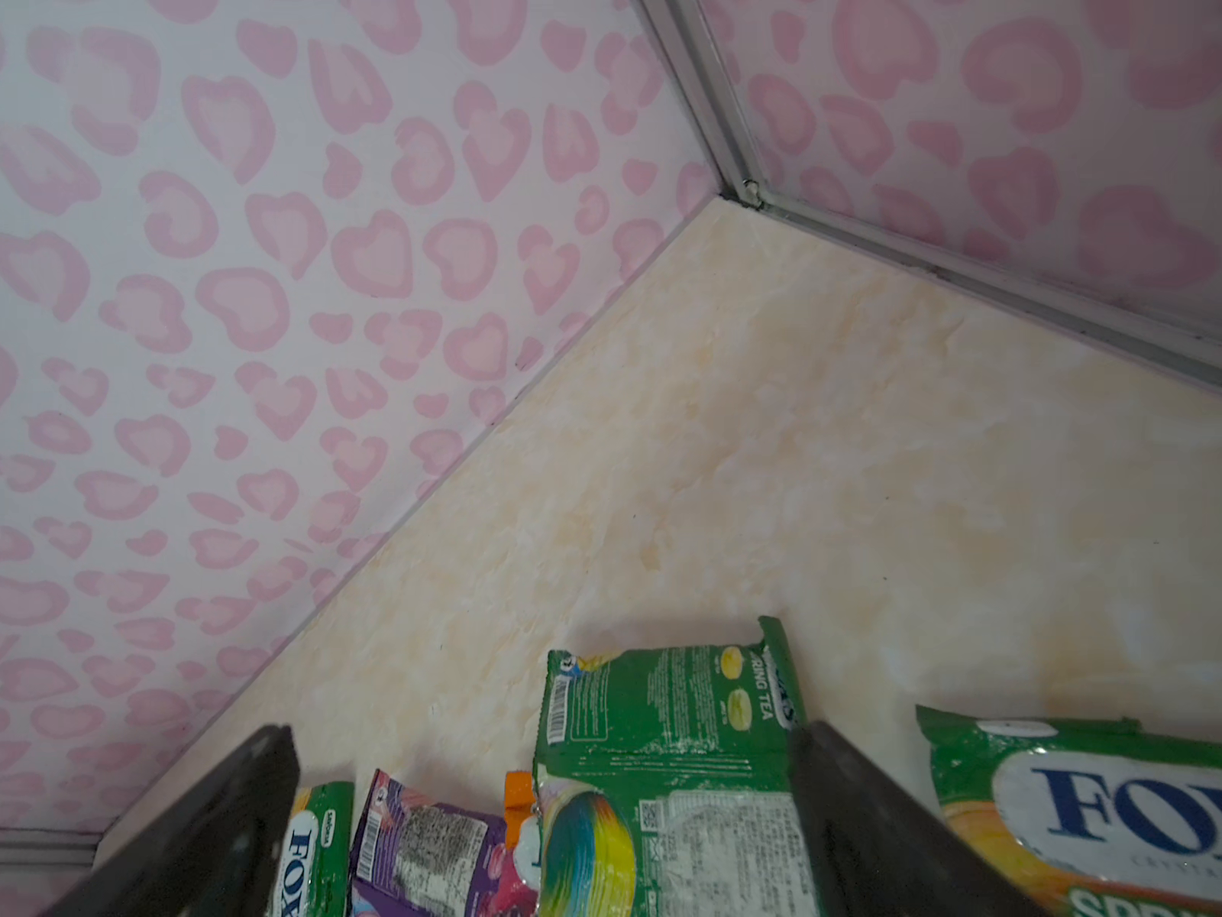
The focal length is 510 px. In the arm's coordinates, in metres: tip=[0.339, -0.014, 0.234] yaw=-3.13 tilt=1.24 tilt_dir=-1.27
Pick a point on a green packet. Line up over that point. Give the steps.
Green packet: pixel (672, 832)
Where the gripper would land: (846, 833)
Error right in the image ≈ -0.066 m
Error up in the image ≈ 0.002 m
Image right, in the arm's axes = (cos(yaw), sin(yaw)) = (cos(-3.13), sin(-3.13)) = (-1.000, -0.012)
Image up, in the arm's axes = (-sin(yaw), cos(yaw)) = (0.012, -1.000)
Move = error right × image right + error up × image up = -0.066 × (-1.000, -0.012) + 0.002 × (0.012, -1.000) = (0.066, -0.001) m
Target = tip + move = (0.339, -0.014) + (0.066, -0.001) = (0.405, -0.015) m
Distance to move = √(0.066² + (-0.001)²) = 0.066 m
Lined up already (within 0.02 m)? 0.066 ≥ 0.02, so no
